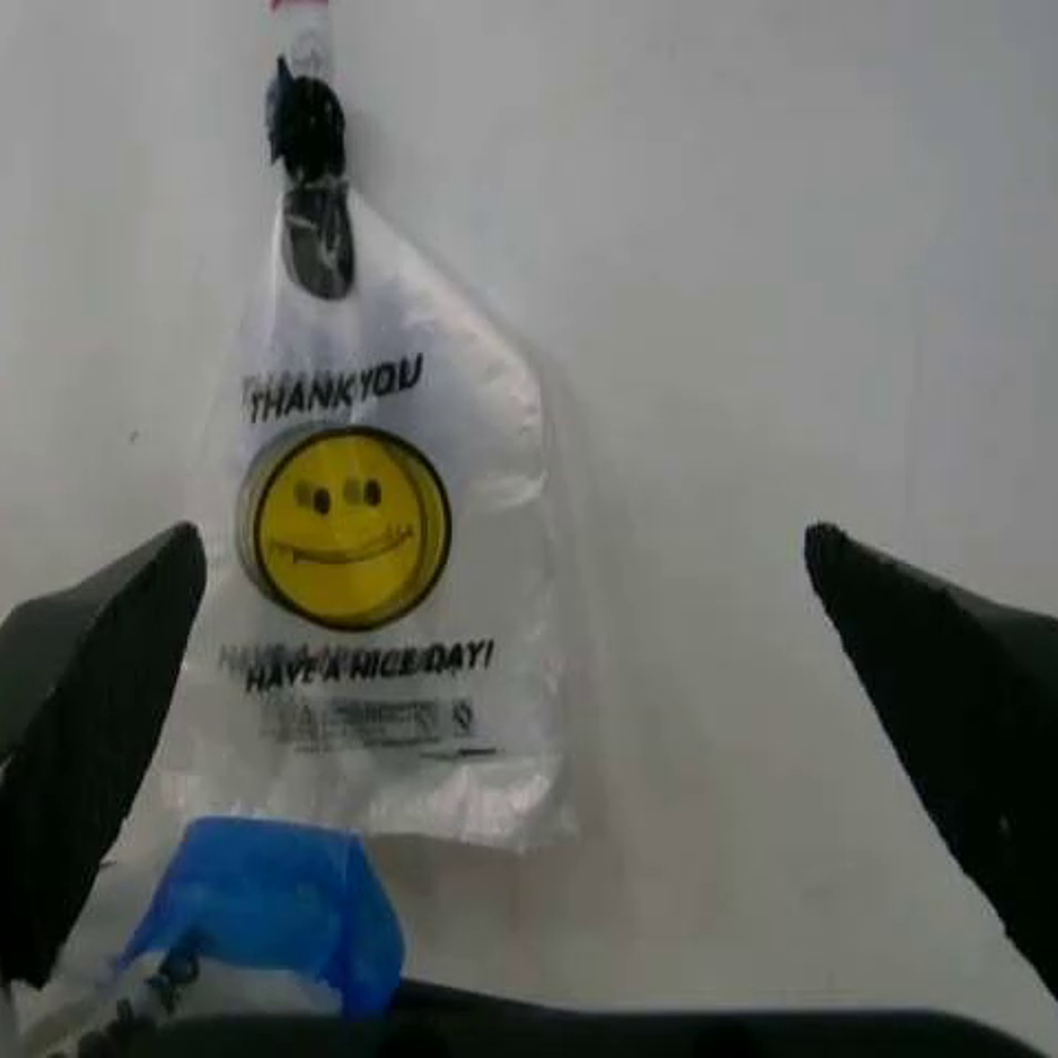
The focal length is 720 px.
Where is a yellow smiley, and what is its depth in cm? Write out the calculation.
Position in the image: (342, 508)
Endpoints: (241, 529), (448, 529)
Size in the image = 448 - 241 = 207 px
Actual size ≈ 16.7 cm
Distance = focal length · actual size / size in the image = 720 · 16.7 / 207 = 58.1 cm
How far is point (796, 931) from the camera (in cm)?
51.2
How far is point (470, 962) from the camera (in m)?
0.626
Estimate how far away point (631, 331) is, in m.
0.489
